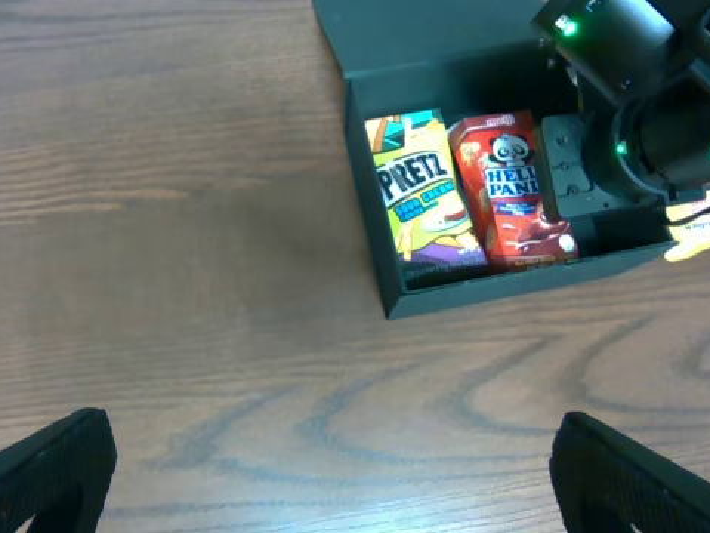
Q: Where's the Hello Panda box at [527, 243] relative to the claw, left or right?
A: Right
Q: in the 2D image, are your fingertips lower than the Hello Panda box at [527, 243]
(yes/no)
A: Yes
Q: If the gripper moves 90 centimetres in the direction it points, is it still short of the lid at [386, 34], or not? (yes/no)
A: No
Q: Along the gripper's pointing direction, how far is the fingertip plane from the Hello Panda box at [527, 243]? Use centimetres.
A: ~26.2 centimetres
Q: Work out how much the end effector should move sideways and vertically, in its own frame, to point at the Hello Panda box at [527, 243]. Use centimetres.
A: Right: 14.9 centimetres, down: 7.1 centimetres
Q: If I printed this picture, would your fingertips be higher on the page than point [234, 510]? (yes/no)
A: Yes
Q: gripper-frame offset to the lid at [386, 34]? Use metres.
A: Right: 0.049 metres, up: 0.070 metres, forward: 0.384 metres
